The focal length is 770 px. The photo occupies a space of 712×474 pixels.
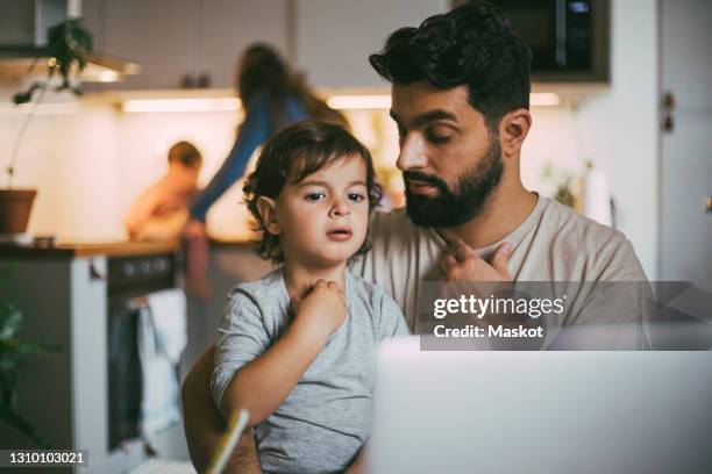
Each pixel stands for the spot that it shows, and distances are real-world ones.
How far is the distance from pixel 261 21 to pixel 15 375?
5.69ft

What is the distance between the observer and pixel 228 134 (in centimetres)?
343

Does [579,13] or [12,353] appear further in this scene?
[579,13]

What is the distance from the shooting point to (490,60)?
39.3 inches

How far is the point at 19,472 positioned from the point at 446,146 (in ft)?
5.39

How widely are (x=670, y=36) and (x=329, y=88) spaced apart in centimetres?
186

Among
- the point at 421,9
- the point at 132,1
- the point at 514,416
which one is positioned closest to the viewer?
the point at 514,416

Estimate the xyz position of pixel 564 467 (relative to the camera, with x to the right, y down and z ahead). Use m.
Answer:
(0.16, 0.18, 0.60)

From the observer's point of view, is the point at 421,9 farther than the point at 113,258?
No

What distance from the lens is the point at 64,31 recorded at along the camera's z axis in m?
2.08

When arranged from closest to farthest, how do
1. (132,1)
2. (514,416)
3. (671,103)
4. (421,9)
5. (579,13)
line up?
(514,416) < (671,103) < (421,9) < (579,13) < (132,1)

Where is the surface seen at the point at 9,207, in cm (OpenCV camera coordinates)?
(-99, -8, 220)

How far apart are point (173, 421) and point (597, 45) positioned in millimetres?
1918

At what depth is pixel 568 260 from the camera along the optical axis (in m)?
1.00

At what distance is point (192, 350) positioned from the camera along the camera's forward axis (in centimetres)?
258

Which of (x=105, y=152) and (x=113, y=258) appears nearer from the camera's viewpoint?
(x=113, y=258)

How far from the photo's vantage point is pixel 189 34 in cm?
311

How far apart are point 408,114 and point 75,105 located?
97.7 inches

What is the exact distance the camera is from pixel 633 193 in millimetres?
1540

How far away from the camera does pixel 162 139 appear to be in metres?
3.45

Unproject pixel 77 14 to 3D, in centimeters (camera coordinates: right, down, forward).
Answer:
(-101, -81, 278)

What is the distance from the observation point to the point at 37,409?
6.82 ft

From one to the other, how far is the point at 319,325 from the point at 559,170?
0.61m
